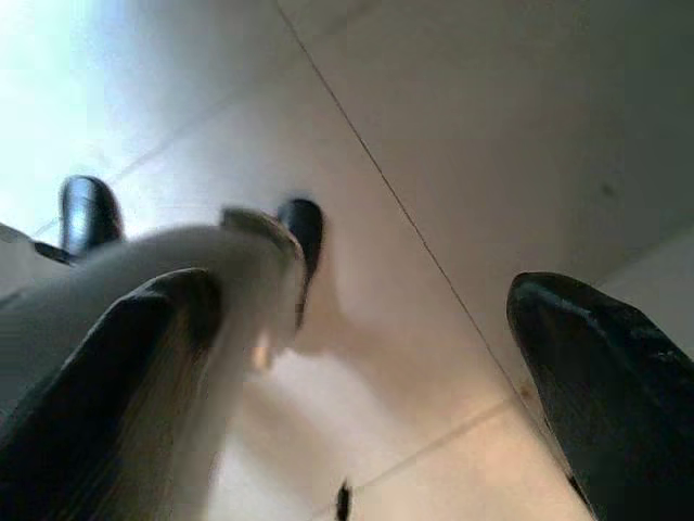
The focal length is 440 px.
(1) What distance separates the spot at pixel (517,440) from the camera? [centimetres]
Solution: 70.1 centimetres
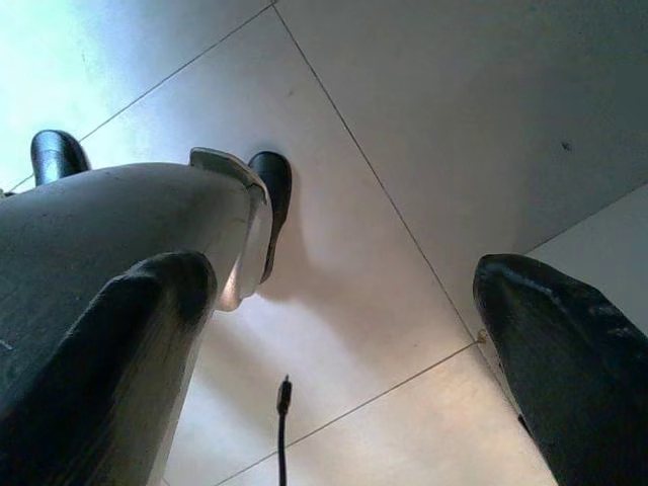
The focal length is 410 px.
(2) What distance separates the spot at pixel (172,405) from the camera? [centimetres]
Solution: 8.9 centimetres
